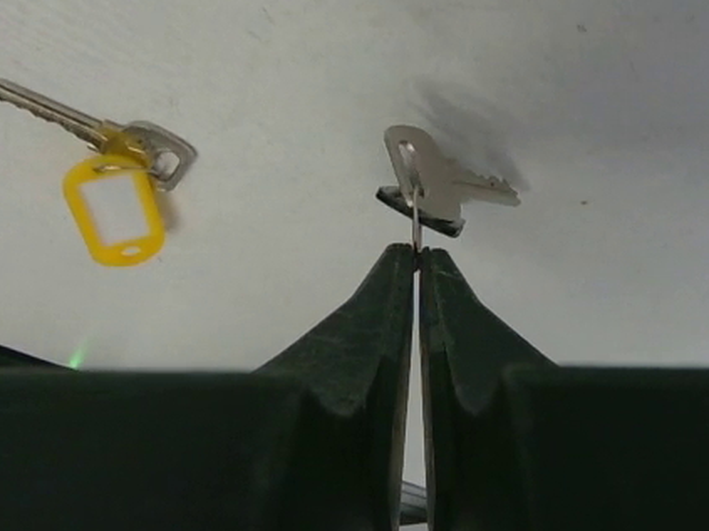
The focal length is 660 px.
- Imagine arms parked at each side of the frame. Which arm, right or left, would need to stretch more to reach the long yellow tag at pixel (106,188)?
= right
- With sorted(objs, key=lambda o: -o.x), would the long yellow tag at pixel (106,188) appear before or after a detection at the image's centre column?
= after
